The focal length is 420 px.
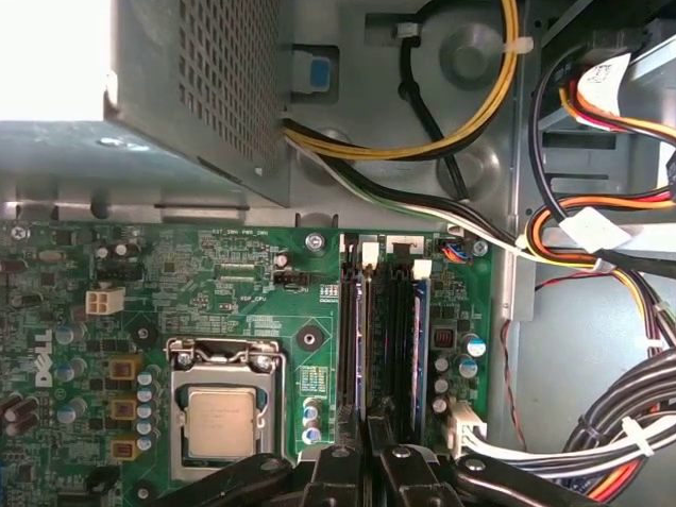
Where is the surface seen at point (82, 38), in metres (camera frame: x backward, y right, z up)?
(-0.044, -0.027, 0.023)

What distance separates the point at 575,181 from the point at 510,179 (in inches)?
1.09

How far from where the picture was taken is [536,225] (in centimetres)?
16.1

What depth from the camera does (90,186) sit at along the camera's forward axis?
12.1 centimetres

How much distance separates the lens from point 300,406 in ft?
0.622

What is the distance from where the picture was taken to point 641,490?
21.2 cm

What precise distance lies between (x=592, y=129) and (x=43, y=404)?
10.90 inches

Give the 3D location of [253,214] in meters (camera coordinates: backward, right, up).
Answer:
(-0.192, -0.038, 0.018)

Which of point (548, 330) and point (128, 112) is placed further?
point (548, 330)

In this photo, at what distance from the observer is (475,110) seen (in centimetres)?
19.4

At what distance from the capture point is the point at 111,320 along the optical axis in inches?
7.42

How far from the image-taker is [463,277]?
0.614 feet

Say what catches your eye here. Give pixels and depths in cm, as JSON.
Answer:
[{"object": "processor socket", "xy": [222, 418], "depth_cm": 18.4}]

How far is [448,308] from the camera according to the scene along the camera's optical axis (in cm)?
18.7

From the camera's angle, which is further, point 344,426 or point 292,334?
point 292,334

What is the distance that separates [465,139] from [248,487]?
13.0 centimetres

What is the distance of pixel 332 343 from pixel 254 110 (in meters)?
0.109

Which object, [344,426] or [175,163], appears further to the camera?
[344,426]
